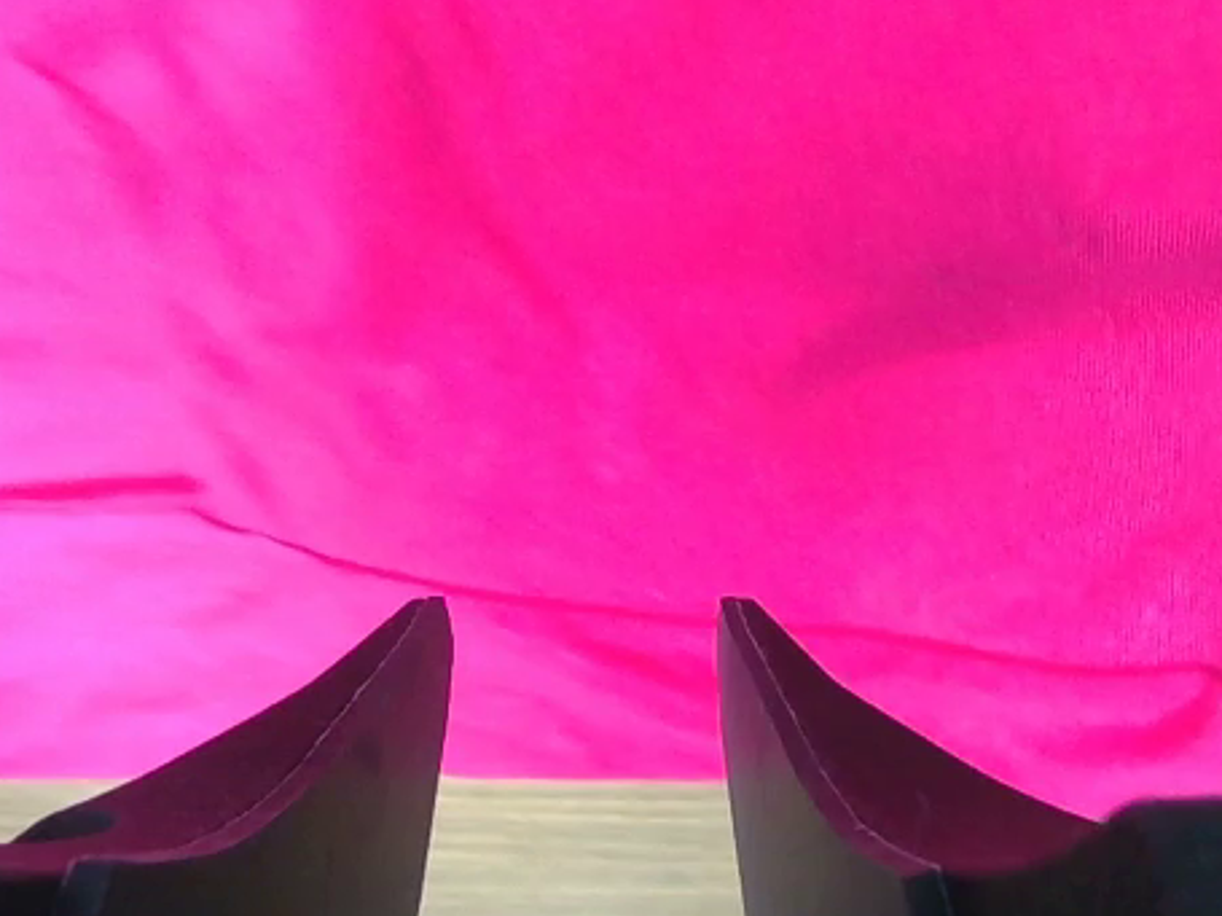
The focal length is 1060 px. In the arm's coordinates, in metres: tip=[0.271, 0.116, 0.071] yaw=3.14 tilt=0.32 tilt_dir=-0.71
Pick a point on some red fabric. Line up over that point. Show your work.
Red fabric: at (589, 235)
Where the gripper would land: (669, 391)
Error right in the picture ~ -0.014 m
Error up in the picture ~ 0.030 m
Picture right, in the arm's axes = (cos(yaw), sin(yaw)) = (cos(3.14), sin(3.14)) = (-1.000, 0.002)
Picture up, in the arm's axes = (-sin(yaw), cos(yaw)) = (-0.002, -1.000)
Move = error right * picture right + error up * picture up = -0.014 * (-1.000, 0.002) + 0.030 * (-0.002, -1.000) = (0.014, -0.030) m
New position = tip + move = (0.271, 0.116) + (0.014, -0.030) = (0.285, 0.086) m
Distance to move = sqrt(0.014**2 + (-0.030)**2) = 0.033 m
Lined up to begin with (within 0.02 m)? 0.033 >= 0.02, so no
